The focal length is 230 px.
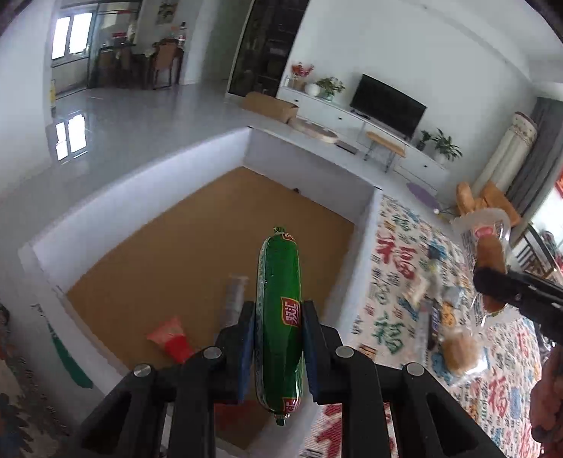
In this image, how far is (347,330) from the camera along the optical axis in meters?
0.18

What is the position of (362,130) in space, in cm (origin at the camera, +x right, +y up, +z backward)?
(97.3, 120.4, -253.5)

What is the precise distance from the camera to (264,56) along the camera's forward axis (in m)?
2.52

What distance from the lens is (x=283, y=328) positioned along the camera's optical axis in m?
0.10

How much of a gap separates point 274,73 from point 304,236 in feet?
9.99

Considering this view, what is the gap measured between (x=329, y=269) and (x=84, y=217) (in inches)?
14.25

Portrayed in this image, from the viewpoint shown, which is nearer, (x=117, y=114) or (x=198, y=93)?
(x=117, y=114)

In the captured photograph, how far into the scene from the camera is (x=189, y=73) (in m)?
3.23

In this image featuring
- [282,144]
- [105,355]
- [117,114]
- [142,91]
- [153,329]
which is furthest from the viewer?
[142,91]

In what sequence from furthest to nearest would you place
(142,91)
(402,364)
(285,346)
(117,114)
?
(142,91)
(117,114)
(402,364)
(285,346)

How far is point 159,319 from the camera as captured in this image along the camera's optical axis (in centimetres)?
23.1

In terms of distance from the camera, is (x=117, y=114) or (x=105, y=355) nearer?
(x=105, y=355)

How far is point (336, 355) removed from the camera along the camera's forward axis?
0.08 meters

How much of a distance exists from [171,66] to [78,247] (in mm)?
4080

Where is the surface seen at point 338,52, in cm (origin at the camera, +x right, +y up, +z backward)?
(71.9, 223.1, -225.7)

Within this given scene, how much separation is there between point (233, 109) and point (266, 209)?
2.75 metres

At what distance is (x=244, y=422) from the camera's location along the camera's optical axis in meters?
0.17

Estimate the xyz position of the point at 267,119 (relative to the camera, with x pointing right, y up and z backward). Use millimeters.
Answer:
(-161, 1321, -2604)

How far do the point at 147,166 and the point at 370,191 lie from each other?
0.39 metres

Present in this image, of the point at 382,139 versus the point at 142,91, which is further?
the point at 142,91

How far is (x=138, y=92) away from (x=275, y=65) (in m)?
2.17

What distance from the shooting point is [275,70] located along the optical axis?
8.513 ft

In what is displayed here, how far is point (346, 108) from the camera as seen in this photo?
2.62 meters
